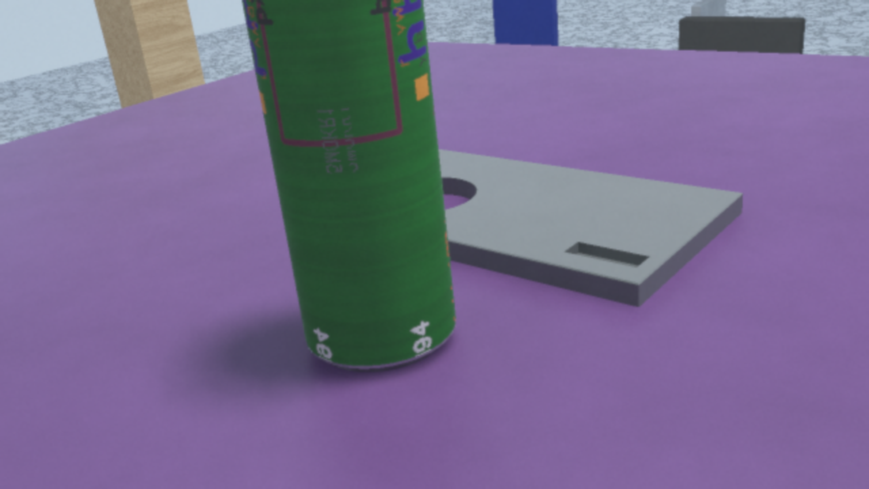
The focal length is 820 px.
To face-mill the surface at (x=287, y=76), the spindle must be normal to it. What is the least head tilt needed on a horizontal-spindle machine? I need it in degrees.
0 degrees
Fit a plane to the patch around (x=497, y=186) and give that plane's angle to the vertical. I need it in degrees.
90 degrees
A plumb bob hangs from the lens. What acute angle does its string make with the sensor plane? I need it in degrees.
24 degrees
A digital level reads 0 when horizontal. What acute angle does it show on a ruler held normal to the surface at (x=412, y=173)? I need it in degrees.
0 degrees
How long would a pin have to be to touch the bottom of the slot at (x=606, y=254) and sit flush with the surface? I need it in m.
0.005 m
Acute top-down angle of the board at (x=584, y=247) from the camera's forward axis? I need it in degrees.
48 degrees
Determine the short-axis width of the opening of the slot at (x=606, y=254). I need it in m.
0.011 m
